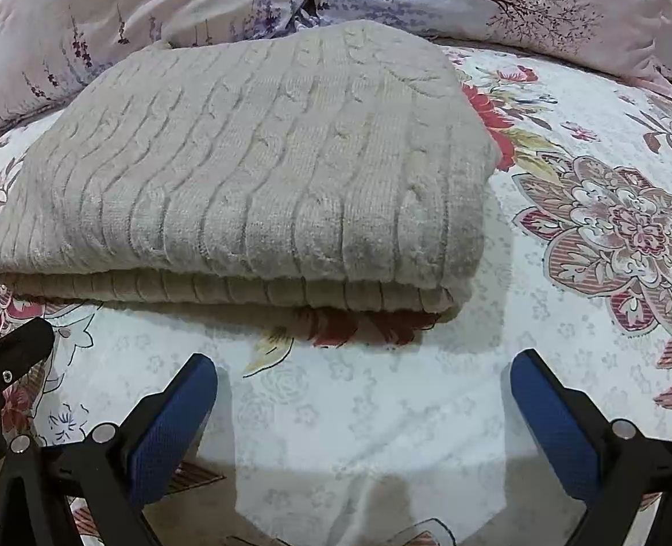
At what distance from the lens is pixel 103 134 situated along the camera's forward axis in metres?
0.13

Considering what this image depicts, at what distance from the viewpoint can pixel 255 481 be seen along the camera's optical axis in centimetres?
9.3

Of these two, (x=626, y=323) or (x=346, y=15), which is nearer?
(x=626, y=323)

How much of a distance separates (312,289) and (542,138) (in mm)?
179

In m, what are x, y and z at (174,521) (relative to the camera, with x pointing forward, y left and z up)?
(0.084, 0.053, -0.080)

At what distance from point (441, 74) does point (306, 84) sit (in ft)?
0.21

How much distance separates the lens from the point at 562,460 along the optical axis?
6.6 cm

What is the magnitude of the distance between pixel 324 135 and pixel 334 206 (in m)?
0.04

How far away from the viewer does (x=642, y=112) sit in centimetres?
21.7

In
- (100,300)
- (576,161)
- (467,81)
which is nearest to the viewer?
(100,300)

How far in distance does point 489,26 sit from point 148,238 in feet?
1.13

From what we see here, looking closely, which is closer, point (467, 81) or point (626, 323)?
point (626, 323)

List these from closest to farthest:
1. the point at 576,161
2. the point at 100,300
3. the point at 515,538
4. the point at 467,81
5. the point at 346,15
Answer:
1. the point at 515,538
2. the point at 100,300
3. the point at 576,161
4. the point at 467,81
5. the point at 346,15

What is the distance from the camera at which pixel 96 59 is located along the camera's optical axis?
256mm

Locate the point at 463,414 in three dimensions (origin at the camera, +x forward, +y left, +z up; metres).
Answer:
(0.100, -0.039, -0.045)

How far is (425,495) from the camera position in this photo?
87 mm

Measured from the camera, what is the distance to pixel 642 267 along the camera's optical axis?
4.85 inches

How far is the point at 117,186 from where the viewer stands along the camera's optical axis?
0.324 ft

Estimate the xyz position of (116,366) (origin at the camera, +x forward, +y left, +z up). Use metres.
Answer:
(0.117, 0.087, -0.037)

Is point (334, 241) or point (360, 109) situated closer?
point (334, 241)

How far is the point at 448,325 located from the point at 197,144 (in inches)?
4.44

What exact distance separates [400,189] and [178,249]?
62 millimetres

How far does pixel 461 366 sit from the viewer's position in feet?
0.36
